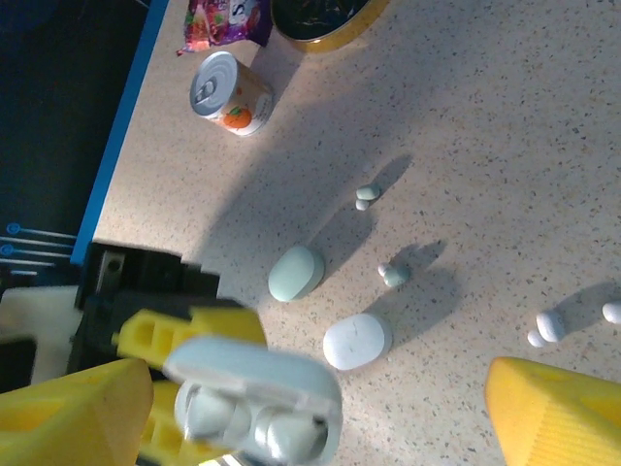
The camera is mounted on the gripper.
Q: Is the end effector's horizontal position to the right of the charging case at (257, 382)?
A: Yes.
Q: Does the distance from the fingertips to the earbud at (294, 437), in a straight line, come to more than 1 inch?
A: Yes.
